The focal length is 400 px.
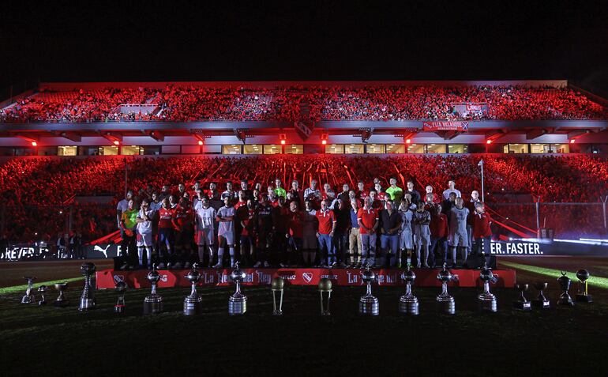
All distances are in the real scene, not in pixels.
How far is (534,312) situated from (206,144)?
28.6m

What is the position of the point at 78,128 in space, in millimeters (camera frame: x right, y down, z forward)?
(-16457, -4381, 28984)

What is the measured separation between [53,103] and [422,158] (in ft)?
96.6

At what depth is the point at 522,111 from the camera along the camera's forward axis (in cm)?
3027

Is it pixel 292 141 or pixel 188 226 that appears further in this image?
pixel 292 141

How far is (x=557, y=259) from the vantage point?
18.3m

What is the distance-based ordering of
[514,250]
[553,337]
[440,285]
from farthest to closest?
1. [514,250]
2. [440,285]
3. [553,337]

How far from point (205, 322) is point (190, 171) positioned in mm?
23068

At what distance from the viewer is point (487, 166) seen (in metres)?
29.1

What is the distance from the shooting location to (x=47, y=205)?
67.1 feet

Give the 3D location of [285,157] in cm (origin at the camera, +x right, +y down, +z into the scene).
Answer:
(-140, -232, 2991)

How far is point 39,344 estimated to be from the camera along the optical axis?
5512 millimetres

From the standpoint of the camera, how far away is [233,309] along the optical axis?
7312 millimetres

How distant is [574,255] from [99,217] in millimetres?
24784

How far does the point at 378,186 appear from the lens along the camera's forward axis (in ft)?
39.6

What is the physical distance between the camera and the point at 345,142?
32.6 meters

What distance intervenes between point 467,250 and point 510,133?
24736 millimetres

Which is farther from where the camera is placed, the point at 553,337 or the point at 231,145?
the point at 231,145

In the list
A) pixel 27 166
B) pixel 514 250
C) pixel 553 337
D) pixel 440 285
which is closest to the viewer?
pixel 553 337

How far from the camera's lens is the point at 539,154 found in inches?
1227

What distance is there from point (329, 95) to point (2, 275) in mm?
25073

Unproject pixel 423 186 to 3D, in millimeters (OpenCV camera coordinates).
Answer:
(7975, -158, 26469)
